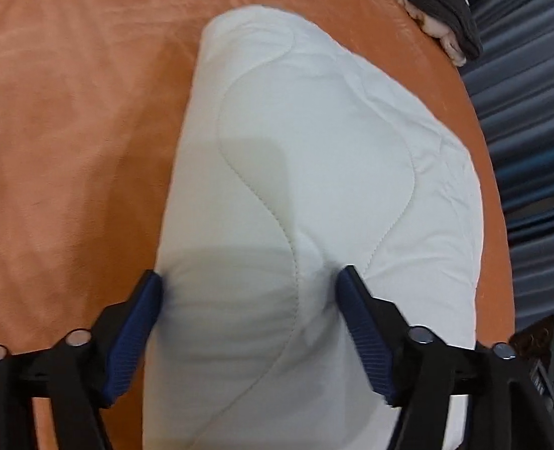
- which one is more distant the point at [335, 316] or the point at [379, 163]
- the point at [379, 163]
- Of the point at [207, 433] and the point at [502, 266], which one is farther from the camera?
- the point at [502, 266]
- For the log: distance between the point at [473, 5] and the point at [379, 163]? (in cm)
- 238.7 centimetres
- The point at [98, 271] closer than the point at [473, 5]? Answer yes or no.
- yes
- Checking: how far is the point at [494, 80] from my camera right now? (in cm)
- 134.8 centimetres
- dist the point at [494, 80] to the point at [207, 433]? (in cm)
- 202.1 centimetres
